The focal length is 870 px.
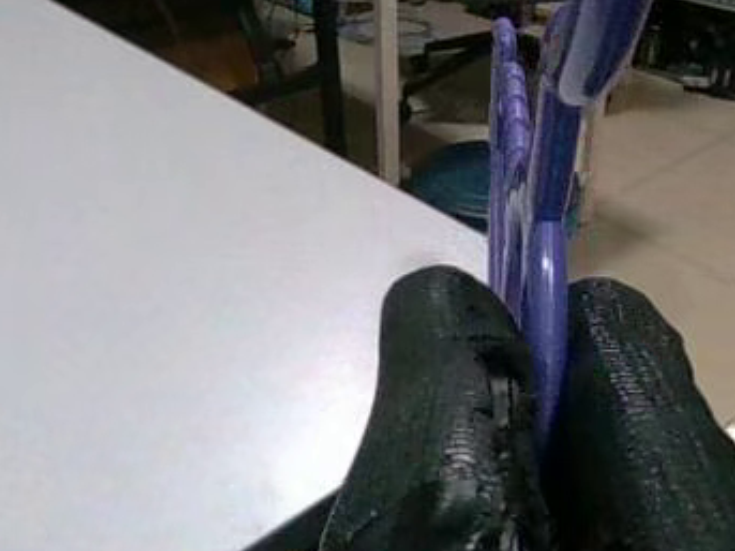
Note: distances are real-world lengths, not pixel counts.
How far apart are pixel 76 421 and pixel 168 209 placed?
147 millimetres

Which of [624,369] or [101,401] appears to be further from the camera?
[101,401]

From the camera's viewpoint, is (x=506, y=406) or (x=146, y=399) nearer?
(x=506, y=406)

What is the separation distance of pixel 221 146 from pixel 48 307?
0.15 meters

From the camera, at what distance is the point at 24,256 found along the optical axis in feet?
1.32

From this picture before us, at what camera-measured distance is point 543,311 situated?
3.01 inches

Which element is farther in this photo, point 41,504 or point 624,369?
point 41,504

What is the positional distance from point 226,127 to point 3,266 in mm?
160

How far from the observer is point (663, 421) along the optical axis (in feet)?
0.22

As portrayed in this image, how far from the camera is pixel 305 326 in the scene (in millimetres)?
349

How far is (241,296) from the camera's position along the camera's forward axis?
0.37 meters

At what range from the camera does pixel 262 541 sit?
26.9cm

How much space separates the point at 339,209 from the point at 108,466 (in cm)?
17.7

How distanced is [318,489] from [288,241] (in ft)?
0.49

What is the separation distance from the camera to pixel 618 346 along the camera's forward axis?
0.247ft

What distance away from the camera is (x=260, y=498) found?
0.915ft

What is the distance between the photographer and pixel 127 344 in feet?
1.13

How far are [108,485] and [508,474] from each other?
0.810 ft

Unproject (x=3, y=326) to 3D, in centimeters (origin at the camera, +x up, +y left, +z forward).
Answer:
(-2.0, 14.3, 35.8)

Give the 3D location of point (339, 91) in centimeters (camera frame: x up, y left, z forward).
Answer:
(24.8, 3.6, 115.6)

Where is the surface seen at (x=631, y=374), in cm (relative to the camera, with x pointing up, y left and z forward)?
(-0.8, -2.3, 7.2)
